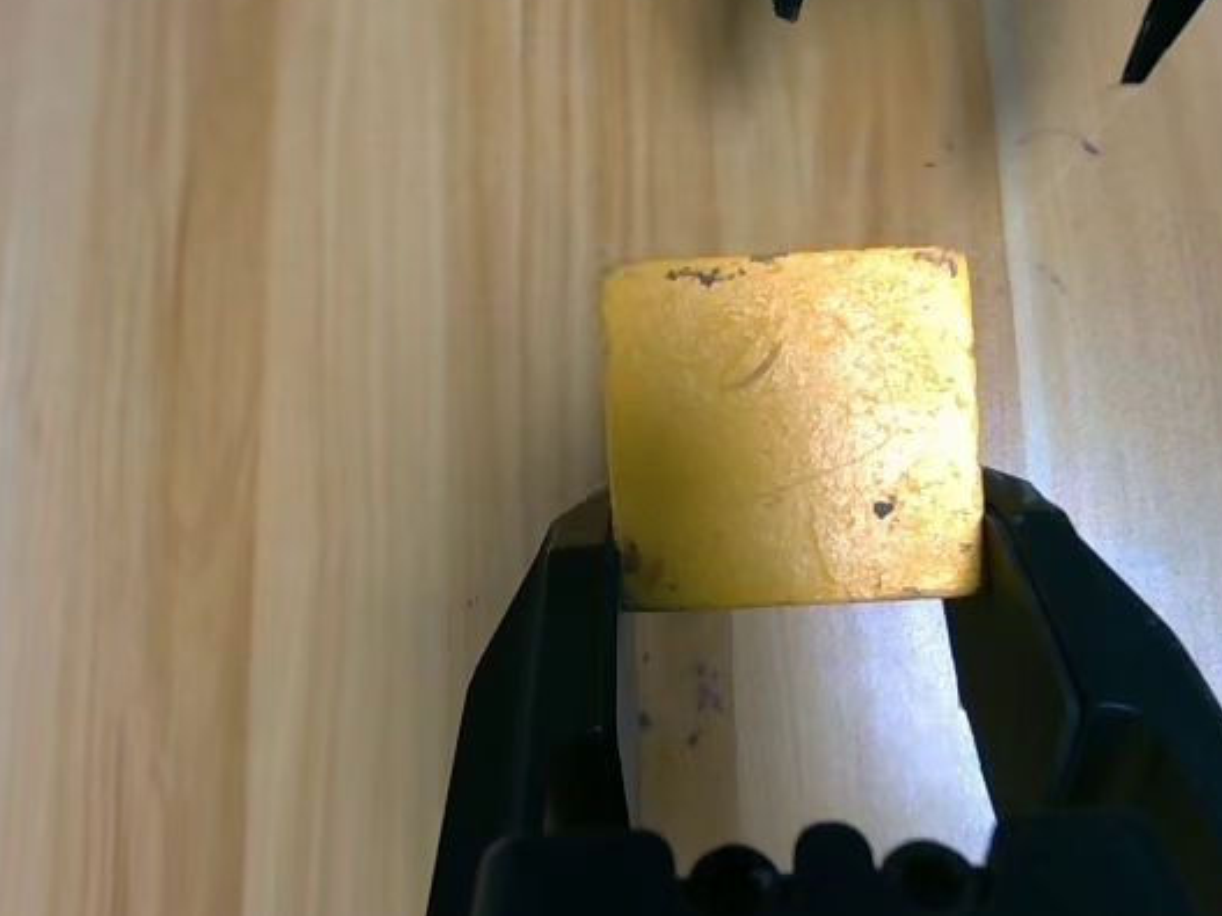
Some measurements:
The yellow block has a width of four centimetres.
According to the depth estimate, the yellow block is eleven centimetres from the camera.
